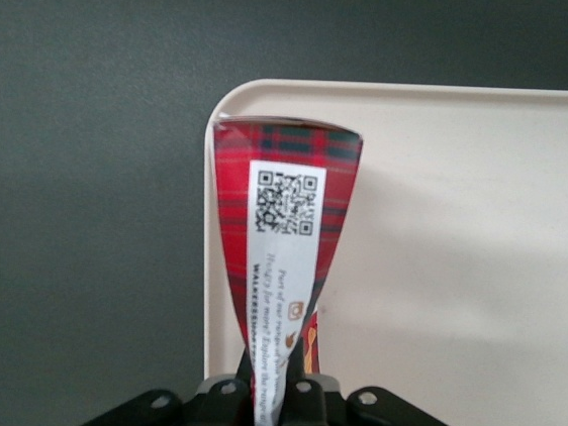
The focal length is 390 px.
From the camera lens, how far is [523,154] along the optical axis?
21.9 cm

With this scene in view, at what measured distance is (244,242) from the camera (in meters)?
0.101

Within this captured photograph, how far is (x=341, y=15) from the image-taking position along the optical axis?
21.9cm

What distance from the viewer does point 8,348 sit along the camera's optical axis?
24.9cm

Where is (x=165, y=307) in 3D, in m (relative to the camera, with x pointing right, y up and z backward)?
(-0.073, -0.058, -0.241)

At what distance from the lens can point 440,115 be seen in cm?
22.0

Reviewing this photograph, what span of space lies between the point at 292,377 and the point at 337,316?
0.381ft

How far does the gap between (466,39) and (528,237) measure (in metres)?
0.119

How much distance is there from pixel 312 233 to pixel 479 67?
178mm

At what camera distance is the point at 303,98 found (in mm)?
223

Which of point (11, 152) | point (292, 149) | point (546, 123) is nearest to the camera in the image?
point (292, 149)

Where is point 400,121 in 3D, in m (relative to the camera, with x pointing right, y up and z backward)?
(0.066, 0.052, -0.221)

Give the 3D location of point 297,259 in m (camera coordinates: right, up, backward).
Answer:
(0.004, -0.012, -0.100)

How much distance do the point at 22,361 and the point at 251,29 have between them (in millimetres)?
246

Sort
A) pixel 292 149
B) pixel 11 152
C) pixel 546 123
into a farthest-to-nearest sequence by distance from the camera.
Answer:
1. pixel 11 152
2. pixel 546 123
3. pixel 292 149

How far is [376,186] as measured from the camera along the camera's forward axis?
0.225 m

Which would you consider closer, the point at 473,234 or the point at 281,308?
the point at 281,308

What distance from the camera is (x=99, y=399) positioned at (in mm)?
249

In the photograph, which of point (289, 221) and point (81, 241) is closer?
point (289, 221)

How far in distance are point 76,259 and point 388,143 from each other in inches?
7.81

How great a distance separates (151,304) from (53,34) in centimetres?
16.4

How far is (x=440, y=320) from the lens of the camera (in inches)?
9.06

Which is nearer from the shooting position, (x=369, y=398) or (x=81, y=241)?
(x=369, y=398)
